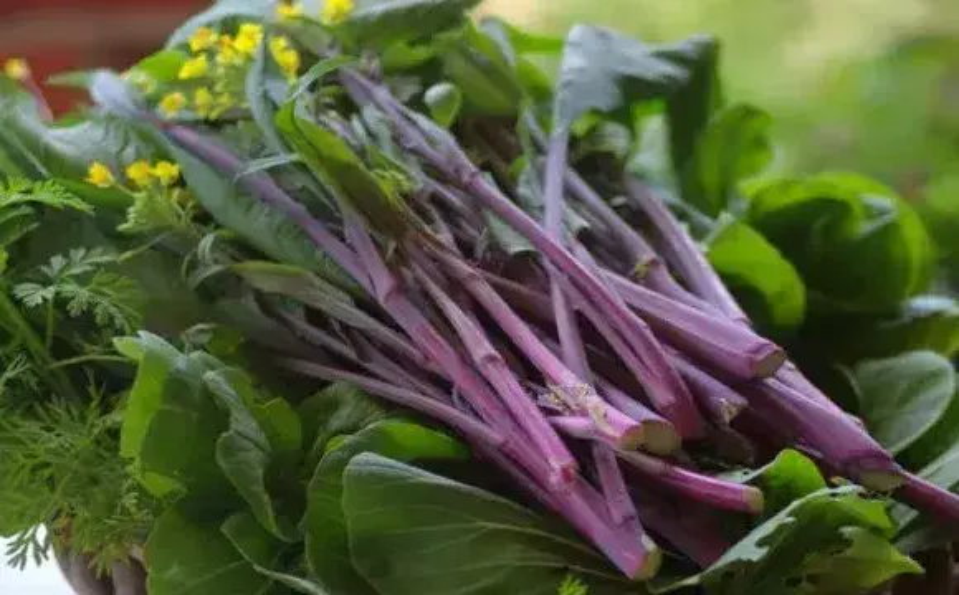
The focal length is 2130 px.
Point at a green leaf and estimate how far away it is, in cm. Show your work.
Pixel: (845, 240)
Edge pixels: (753, 189), (926, 283)
Size in pixels = √((926 - 753)² + (283 - 189)²) = 197 px
Physical size ≈ 8.9 cm
Depth = focal length · physical size / size in pixels = 2130 · 8.9 / 197 = 96.2 cm
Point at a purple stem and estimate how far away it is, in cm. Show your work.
Pixel: (539, 240)
Edge pixels: (341, 71), (698, 415)
Size in pixels = √((698 - 341)² + (415 - 71)²) = 496 px
Physical size ≈ 19.2 cm
Depth = focal length · physical size / size in pixels = 2130 · 19.2 / 496 = 82.5 cm
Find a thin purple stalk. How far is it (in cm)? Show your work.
Pixel: (505, 382)
Edge pixels: (419, 266), (572, 476)
Size in pixels = √((572 - 419)² + (476 - 266)²) = 260 px
Physical size ≈ 9.5 cm
Depth = focal length · physical size / size in pixels = 2130 · 9.5 / 260 = 77.8 cm
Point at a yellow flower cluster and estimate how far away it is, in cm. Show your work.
Pixel: (136, 174)
Edge pixels: (86, 176), (179, 172)
Size in pixels = √((179 - 86)² + (176 - 172)²) = 93 px
Physical size ≈ 3.7 cm
Depth = focal length · physical size / size in pixels = 2130 · 3.7 / 93 = 84.7 cm
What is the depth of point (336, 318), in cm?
83.1
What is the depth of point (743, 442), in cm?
79.0
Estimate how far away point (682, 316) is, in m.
0.812
